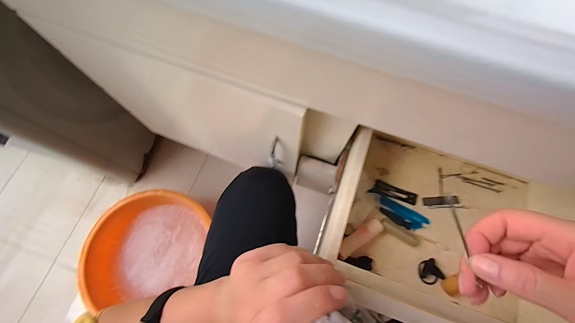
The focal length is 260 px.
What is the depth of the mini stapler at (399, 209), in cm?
39.2
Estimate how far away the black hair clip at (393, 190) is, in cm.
39.9
